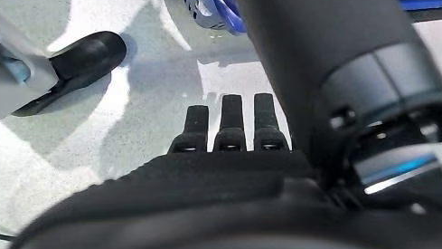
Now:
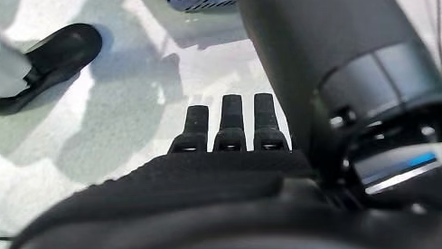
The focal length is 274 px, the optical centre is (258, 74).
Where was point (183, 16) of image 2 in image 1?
[207, 33]
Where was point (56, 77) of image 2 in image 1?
[78, 83]
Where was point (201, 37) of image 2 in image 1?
[222, 55]
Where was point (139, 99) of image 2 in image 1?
[155, 111]
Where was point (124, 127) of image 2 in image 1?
[136, 138]
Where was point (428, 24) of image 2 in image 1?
out of view
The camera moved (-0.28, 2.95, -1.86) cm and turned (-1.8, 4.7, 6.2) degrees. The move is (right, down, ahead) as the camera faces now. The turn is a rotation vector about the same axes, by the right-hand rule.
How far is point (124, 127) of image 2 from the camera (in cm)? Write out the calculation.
Match in image 1: (136, 138)
Lens distortion: small
Without the rotation = (136, 138) rotated by (1.8, -4.7, -6.2) degrees = (117, 146)
Disparity in y = 146 - 127 = 19 px
Pixels from centre = 146 - 74 = 72 px
Depth = (focal length · move down - pixels from centre · move ahead) / disparity = (274 · 2.95 - 72 · (-1.86)) / 19 = (808.3 - (-133.92)) / 19 = 942.22 / 19 = 49.6 cm
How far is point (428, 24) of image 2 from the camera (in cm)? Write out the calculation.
Match in image 1: out of view, so can't triangulate
Depth by eye ≈ 87.8 cm
